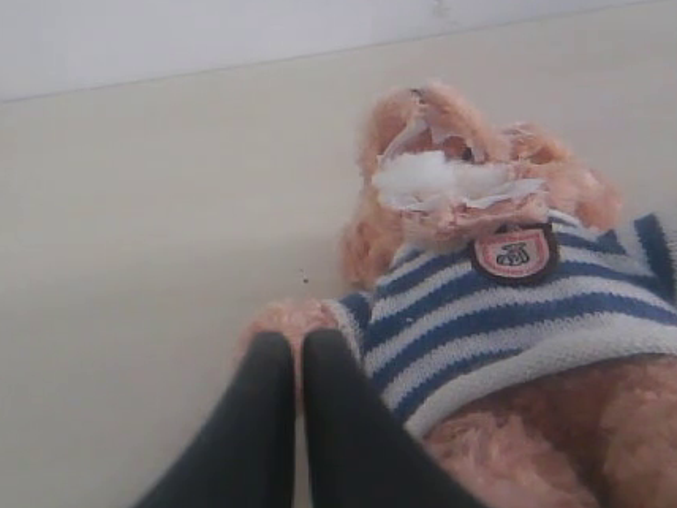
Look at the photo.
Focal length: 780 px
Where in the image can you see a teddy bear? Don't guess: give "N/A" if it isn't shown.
[533, 298]
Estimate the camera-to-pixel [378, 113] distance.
In this image, the depth of pixel [378, 113] is roughly 365 mm.
